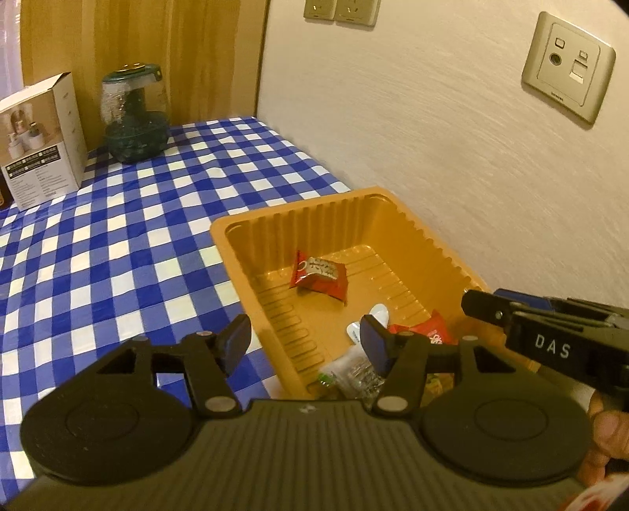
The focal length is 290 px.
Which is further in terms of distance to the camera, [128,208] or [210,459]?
[128,208]

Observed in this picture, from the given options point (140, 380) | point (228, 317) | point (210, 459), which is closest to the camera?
point (210, 459)

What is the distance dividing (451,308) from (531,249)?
0.111 m

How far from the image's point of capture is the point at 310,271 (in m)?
0.280

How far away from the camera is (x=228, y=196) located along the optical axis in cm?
40.1

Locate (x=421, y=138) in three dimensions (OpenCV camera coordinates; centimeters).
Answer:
(14.2, -13.5, 32.4)

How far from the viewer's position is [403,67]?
0.303 metres

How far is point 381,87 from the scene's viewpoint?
34.3cm

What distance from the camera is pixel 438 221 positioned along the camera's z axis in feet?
1.123

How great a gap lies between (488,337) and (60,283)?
46.7cm

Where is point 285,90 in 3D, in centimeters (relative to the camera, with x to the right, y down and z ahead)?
(-4.1, -31.4, 52.7)

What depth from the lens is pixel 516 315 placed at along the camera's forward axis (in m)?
0.117

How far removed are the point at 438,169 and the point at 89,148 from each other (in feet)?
2.037

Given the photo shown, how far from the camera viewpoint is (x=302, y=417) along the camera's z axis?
5.7 cm

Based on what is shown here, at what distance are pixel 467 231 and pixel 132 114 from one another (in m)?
0.512

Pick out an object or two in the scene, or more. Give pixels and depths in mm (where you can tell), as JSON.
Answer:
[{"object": "red snack packet", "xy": [319, 277], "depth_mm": 282}, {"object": "white carton", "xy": [41, 137]}, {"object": "dark green glass jar", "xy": [133, 116]}, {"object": "clear wrapped snack", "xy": [354, 367]}, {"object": "orange plastic tray", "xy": [251, 230], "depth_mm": 276}]

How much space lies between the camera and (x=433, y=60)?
0.266m

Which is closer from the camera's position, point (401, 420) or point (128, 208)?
point (401, 420)
